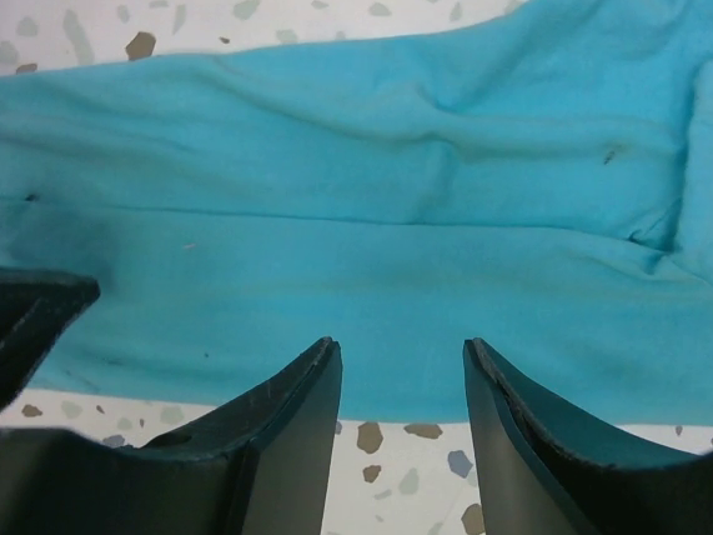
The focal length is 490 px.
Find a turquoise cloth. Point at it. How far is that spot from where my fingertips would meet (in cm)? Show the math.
Where the fingertips would meet: at (399, 347), depth ≈ 14.9 cm
Turquoise cloth: at (553, 180), depth ≈ 22.2 cm
Forward = object depth − fingertip depth = 22.2 − 14.9 = 7.3 cm
Right of the fingertips ≈ 6.9 cm
Down from the fingertips ≈ -6.6 cm
Total distance = √(forward² + right² + down²) = √(7.3² + 6.9² + (-6.6)²) = 12.0 cm
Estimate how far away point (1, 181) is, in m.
0.29
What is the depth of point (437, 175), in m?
0.23
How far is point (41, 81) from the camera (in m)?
0.27
